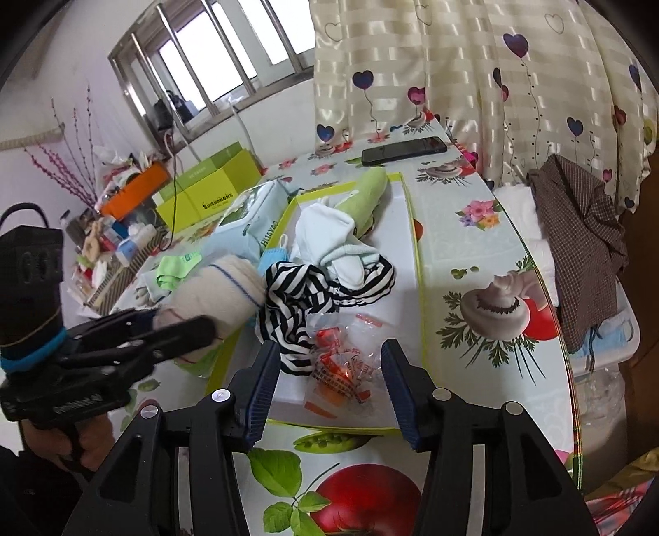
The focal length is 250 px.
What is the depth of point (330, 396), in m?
0.142
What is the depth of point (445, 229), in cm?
24.1
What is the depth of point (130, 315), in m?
0.149
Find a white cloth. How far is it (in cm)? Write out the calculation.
Pixel: (325, 243)
Edges: (323, 269), (349, 216)
Apparent span = sqrt((349 - 323)^2 + (269 - 216)^2) = 59 px
Physical span ≈ 4.5 cm
Distance = focal length * physical span / apparent span = 250 * 4.5 / 59 = 19.1 cm
